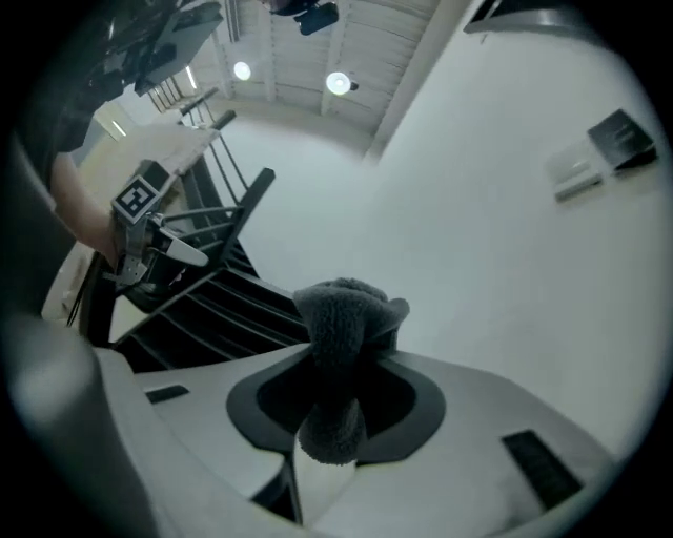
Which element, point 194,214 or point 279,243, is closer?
point 194,214

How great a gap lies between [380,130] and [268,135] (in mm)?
2565

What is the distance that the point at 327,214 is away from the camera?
110.04 inches

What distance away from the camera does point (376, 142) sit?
323.4 cm

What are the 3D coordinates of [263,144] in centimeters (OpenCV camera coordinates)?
(-157.8, -251.5, 267.5)

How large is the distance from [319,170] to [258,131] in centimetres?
178.0

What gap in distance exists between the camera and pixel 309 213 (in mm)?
2732

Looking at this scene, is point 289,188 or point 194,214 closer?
point 194,214

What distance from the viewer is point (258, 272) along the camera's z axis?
7.954 ft

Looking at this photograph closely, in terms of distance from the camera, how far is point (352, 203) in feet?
9.601

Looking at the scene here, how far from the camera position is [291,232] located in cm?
262.6

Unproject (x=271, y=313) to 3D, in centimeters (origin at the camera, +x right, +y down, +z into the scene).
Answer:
(-58.0, 43.3, 128.2)

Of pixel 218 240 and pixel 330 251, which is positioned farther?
pixel 330 251

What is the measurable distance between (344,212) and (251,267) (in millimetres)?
1883

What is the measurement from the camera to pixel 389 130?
294.4 centimetres

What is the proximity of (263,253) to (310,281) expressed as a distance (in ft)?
3.006

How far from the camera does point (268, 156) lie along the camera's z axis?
2673mm

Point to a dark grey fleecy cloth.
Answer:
(342, 326)
